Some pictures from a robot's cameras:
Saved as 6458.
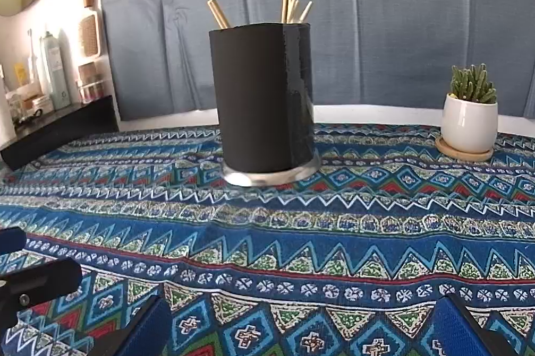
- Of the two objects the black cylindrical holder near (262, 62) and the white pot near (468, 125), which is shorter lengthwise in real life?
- The white pot.
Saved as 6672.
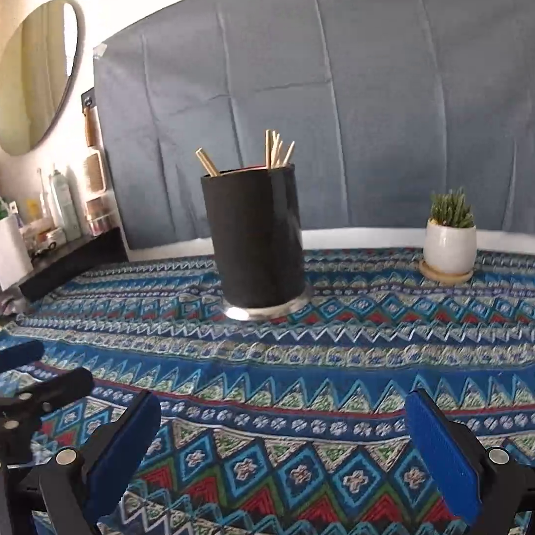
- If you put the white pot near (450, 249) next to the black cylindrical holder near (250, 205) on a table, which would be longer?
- The black cylindrical holder.
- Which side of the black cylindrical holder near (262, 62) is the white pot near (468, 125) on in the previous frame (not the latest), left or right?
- Right.
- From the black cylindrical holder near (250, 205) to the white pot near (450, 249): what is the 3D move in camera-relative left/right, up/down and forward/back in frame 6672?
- Right by 0.252 meters; down by 0.026 meters; forward by 0.055 meters.
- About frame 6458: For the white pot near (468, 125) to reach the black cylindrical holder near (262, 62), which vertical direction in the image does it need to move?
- Up.
